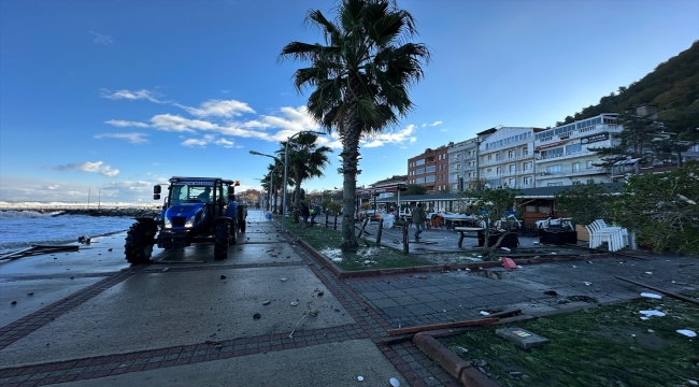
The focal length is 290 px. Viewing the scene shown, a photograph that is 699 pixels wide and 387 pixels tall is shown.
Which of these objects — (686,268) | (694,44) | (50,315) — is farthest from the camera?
(694,44)

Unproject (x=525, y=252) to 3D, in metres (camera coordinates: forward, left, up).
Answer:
(10.34, -6.24, -2.08)

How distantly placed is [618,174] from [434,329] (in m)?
50.7

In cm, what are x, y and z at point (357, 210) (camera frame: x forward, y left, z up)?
(2916, -81, -167)

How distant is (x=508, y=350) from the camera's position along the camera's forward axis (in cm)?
322

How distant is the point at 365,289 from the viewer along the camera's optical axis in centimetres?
585

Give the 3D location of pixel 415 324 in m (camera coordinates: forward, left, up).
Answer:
(4.12, -0.93, -1.85)

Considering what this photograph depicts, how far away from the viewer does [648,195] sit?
3555 millimetres

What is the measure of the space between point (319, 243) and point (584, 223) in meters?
11.7

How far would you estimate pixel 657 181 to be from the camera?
352 centimetres

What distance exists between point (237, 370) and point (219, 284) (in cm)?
375

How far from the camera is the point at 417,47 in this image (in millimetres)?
9844

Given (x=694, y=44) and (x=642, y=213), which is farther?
(x=694, y=44)

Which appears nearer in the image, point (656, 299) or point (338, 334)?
point (338, 334)

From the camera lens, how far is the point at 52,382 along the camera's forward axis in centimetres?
285

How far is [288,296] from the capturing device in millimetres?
5547

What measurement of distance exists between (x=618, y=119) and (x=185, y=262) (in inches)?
2262

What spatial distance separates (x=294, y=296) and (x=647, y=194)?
5.46 metres

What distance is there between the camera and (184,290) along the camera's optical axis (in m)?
5.86

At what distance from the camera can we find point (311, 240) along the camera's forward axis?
1302 cm

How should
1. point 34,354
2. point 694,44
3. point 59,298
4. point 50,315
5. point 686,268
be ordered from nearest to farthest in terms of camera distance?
point 34,354, point 50,315, point 59,298, point 686,268, point 694,44

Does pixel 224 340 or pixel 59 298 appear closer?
pixel 224 340

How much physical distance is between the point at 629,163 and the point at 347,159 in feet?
150
